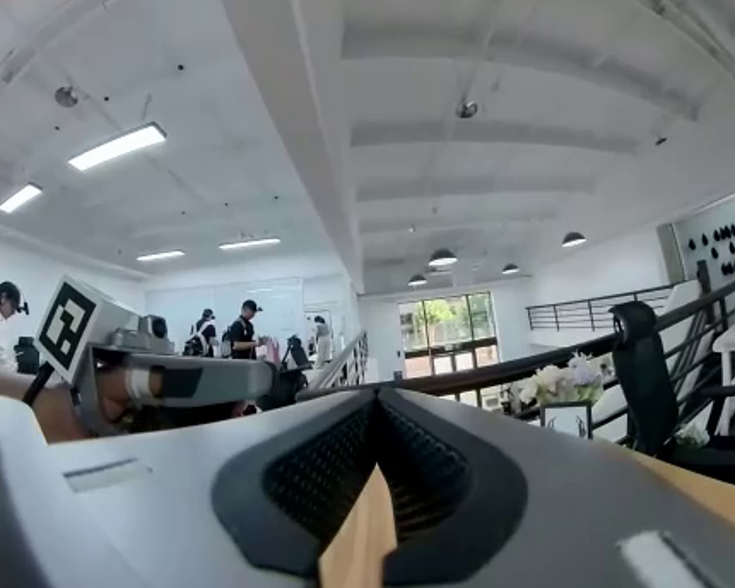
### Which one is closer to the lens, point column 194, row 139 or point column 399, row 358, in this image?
point column 194, row 139

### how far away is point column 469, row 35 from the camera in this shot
165 centimetres

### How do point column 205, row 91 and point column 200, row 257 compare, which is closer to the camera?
point column 205, row 91

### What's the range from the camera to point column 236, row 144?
309 centimetres

